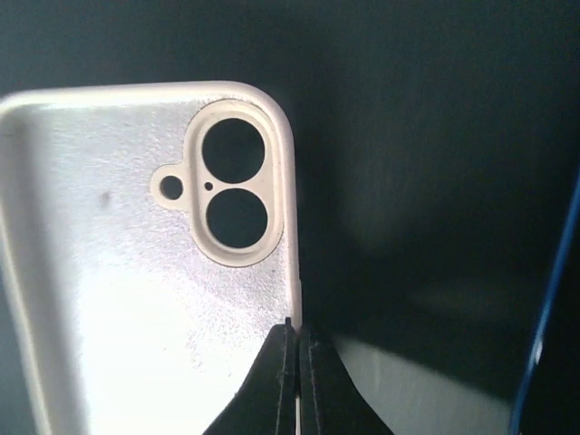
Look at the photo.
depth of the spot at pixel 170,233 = 10.0 centimeters
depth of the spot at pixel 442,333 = 8.6 centimeters
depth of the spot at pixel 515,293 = 7.6 centimeters
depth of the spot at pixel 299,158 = 9.2 centimeters
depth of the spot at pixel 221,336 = 10.3 centimeters
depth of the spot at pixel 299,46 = 8.9 centimeters
